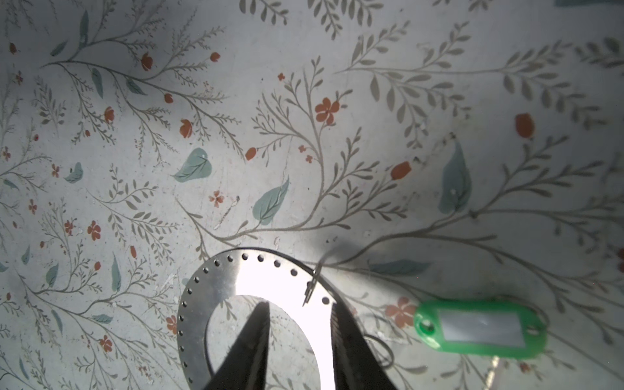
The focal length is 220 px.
What's the depth of the bright-green translucent key tag near column 479, row 332 in this frame? Round it.
The camera is 10cm from the bright-green translucent key tag near column 479, row 332.

Does a 3.8cm opening suffice to grasp the bright-green translucent key tag near column 479, row 332 across its width?
yes

